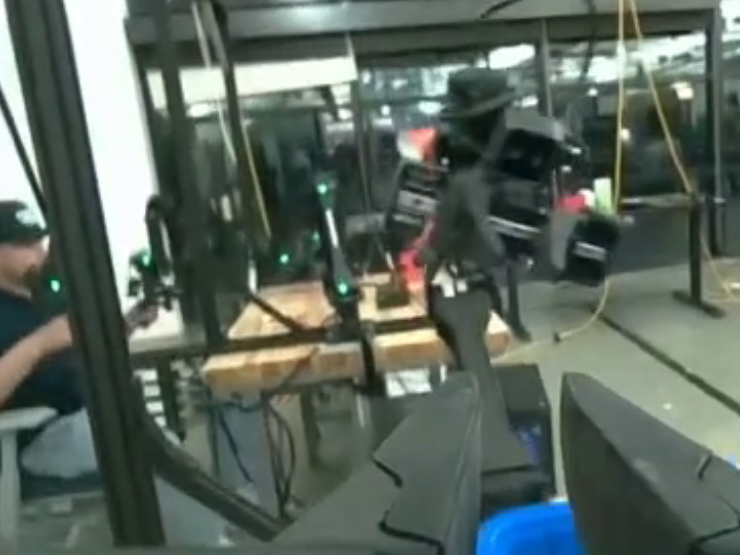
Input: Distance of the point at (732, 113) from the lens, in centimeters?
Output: 495.9 centimeters.
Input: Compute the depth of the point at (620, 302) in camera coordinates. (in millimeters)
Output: Maybe 4952 millimeters.
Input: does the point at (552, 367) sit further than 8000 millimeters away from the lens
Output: no
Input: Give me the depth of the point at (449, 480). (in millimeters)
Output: About 70 millimeters from the camera.
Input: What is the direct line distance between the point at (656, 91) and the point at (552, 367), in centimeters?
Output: Straight line: 264.5 centimeters.
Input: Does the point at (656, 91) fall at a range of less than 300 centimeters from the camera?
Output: no
